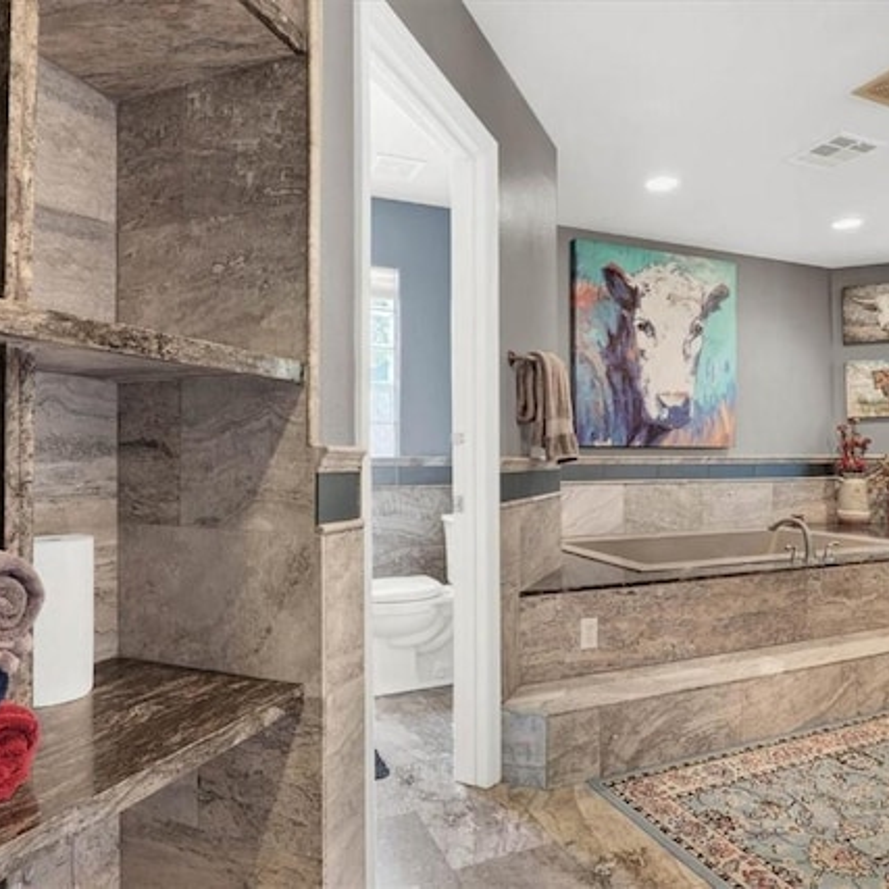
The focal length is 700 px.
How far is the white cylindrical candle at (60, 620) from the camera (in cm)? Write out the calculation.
Edge pixels: (63, 534), (63, 704)
Physical span: about 21.3 cm
Span in the image = 704 - 534 = 170 px
Distance = focal length * physical span / span in the image = 700 * 21.3 / 170 = 87.7 cm
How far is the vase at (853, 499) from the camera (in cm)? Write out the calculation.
Edge pixels: (853, 475), (853, 522)
Physical span: about 33.9 cm
Span in the image = 522 - 475 = 47 px
Distance = focal length * physical span / span in the image = 700 * 33.9 / 47 = 504.9 cm
